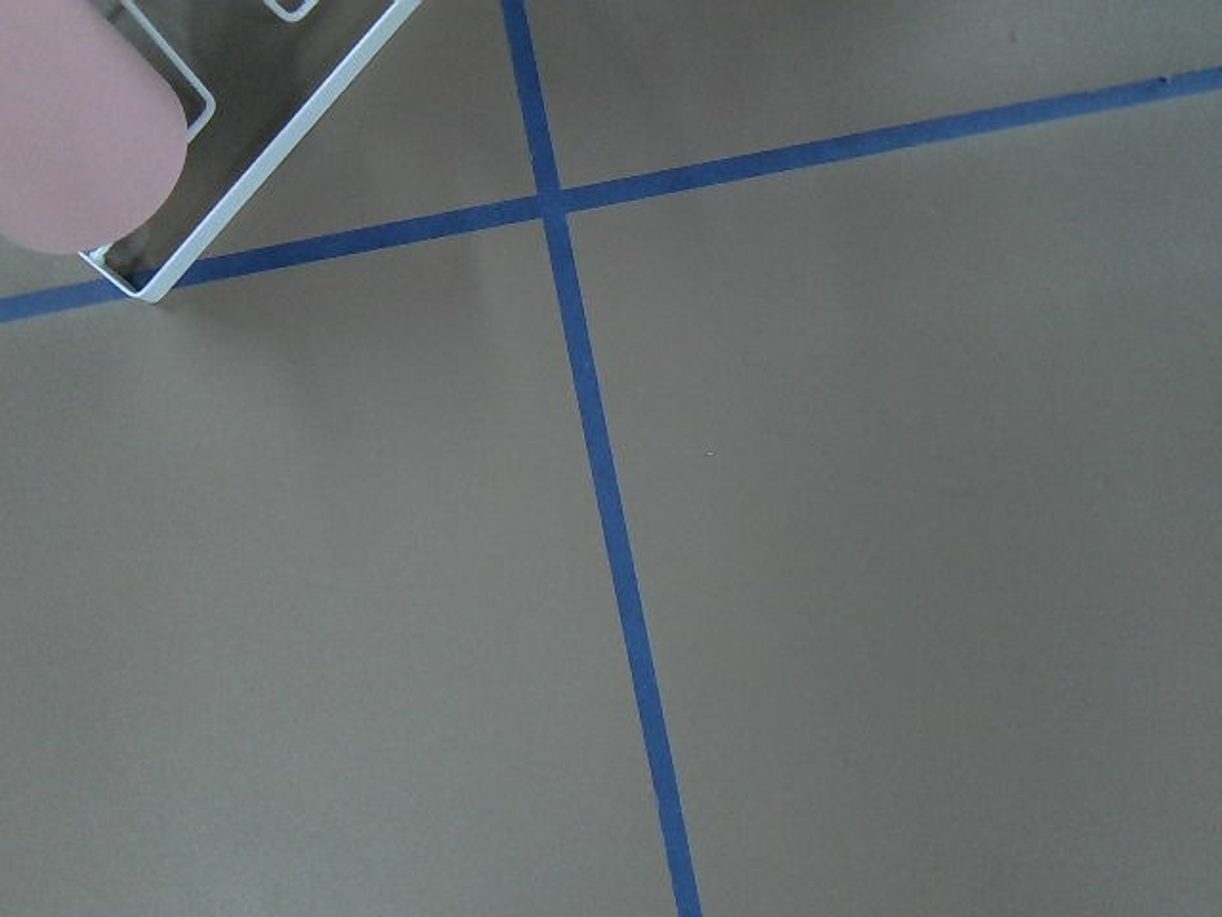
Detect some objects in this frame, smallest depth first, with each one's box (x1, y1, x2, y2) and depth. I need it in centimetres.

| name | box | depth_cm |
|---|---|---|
| pink cup | [0, 0, 187, 252] | 27.3 |
| white wire rack | [80, 0, 420, 302] | 36.7 |

